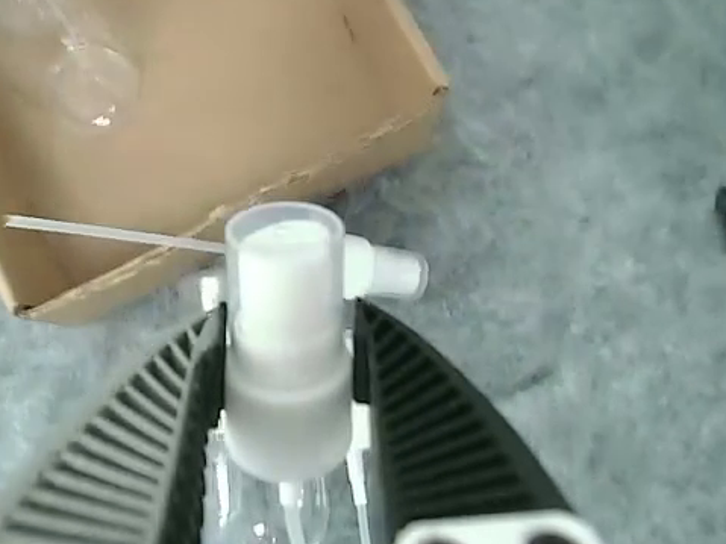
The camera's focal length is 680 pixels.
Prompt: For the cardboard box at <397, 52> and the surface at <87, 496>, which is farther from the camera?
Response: cardboard box at <397, 52>

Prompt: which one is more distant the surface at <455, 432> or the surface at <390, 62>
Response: surface at <390, 62>

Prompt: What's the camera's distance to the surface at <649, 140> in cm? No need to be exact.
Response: 28

